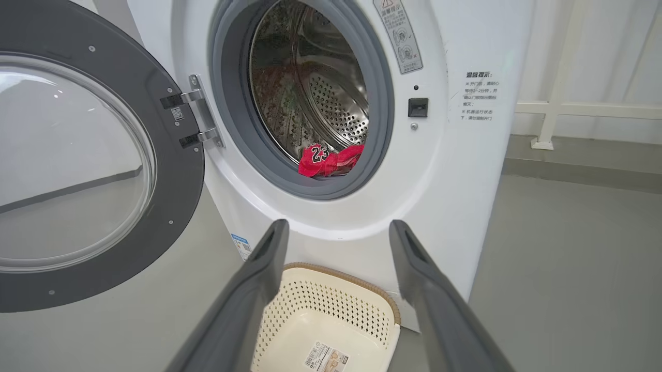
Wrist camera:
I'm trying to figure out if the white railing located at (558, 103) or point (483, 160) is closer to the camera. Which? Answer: point (483, 160)
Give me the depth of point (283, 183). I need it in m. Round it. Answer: approximately 0.52 m
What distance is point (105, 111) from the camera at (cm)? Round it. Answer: approximately 39 cm
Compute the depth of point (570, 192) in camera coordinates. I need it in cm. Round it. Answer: approximately 89 cm
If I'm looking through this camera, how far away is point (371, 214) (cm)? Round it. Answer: approximately 44 cm
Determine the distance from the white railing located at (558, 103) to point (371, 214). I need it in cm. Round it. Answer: approximately 106 cm
